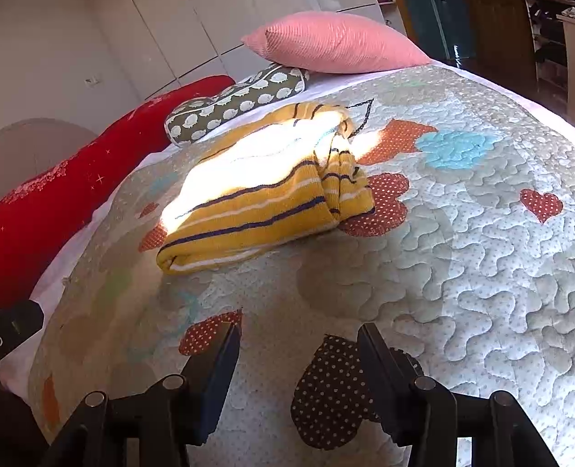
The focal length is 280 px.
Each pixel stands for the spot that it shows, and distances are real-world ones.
Estimate the distance that separates the spot at (383, 361) and the spot at (197, 200). Round it. About 10 inches.
Is the spot at (343, 306) nearer the camera than the spot at (402, 64), or is it the reverse? The spot at (343, 306).
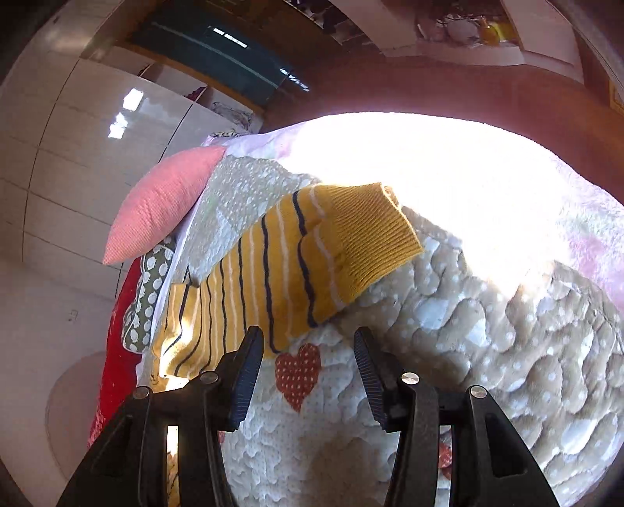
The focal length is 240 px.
Estimate the distance that separates the spot at (413, 316) and the spot at (412, 162). Round it. About 4 inches.
Is the spot at (413, 316) nearer the camera than the spot at (185, 144), or is it the reverse? The spot at (413, 316).
